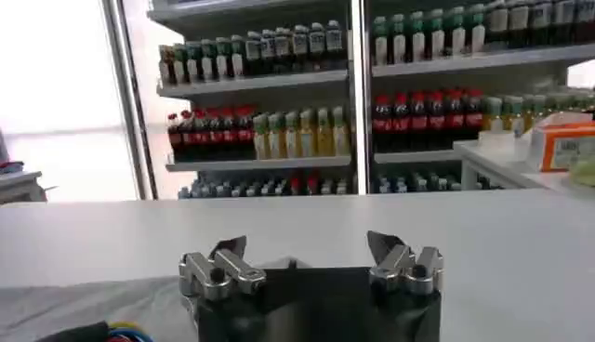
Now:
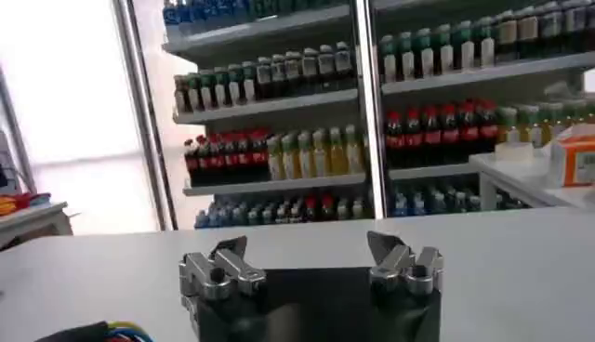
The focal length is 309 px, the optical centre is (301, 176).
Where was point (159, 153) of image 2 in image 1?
[141, 128]
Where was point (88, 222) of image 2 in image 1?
[65, 192]
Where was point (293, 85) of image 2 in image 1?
[282, 62]
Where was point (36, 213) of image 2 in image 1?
[8, 181]
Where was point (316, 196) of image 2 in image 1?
[301, 177]
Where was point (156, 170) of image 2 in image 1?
[138, 144]
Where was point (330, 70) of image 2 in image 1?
[321, 49]
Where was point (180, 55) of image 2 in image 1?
[166, 24]
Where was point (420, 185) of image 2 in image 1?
[404, 170]
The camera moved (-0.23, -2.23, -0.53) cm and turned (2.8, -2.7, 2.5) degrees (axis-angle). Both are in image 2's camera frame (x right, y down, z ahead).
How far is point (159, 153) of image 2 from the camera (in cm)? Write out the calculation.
Match in image 1: (141, 128)
Lens distortion: small
Without the rotation = (141, 128) rotated by (-2.8, 2.7, -2.5) degrees = (158, 151)
Parallax in y = 151 - 153 = -2 px, too small to triangulate
Depth by eye ≈ 142.3 cm
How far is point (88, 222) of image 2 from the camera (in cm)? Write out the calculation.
Match in image 1: (65, 192)
Lens distortion: small
Without the rotation = (65, 192) rotated by (-2.8, 2.7, -2.5) degrees = (87, 216)
Parallax in y = 216 - 222 = -6 px, too small to triangulate
Depth by eye ≈ 255.5 cm
